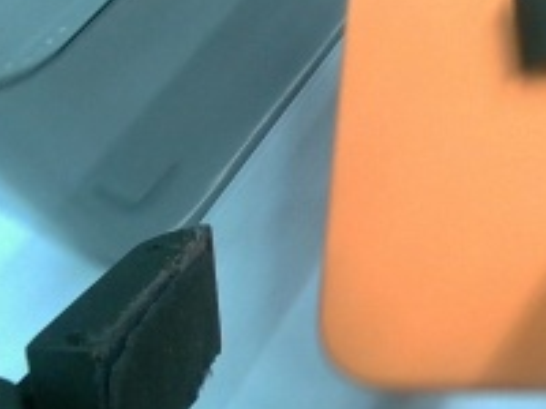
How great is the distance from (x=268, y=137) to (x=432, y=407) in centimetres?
10.8

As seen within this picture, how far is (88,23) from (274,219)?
108mm

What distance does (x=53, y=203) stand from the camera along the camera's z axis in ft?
0.700

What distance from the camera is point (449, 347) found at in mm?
111

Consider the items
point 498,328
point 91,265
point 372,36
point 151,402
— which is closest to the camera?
point 151,402

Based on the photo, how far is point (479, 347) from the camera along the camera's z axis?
0.109 m

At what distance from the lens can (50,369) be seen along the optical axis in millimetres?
66

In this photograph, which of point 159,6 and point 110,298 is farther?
point 159,6

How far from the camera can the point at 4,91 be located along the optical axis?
0.765ft

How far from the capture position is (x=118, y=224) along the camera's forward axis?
207mm

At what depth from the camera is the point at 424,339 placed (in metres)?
0.114

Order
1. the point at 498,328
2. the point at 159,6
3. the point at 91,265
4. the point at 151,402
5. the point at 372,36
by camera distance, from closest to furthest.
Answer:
the point at 151,402
the point at 498,328
the point at 372,36
the point at 91,265
the point at 159,6

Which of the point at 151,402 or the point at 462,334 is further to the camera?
the point at 462,334

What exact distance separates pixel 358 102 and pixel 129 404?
0.090 metres

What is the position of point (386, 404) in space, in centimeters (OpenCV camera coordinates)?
(3.5, 6.1, 17.6)

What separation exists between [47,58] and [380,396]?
0.170 m

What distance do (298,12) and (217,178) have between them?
7.7 centimetres

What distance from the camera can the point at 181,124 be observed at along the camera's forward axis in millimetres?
221

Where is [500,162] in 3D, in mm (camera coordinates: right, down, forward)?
(49, -9, 122)

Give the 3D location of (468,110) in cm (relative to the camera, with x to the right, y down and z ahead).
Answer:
(4.4, -2.1, 12.9)

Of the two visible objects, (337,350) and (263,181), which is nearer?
(337,350)

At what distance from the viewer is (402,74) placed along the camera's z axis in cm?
13.8

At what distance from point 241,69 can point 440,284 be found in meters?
0.137
